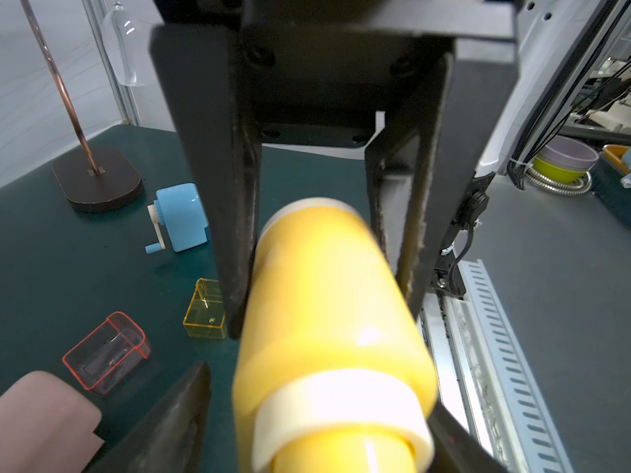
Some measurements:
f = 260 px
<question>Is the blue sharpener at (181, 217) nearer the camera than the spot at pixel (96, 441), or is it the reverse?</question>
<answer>the spot at pixel (96, 441)</answer>
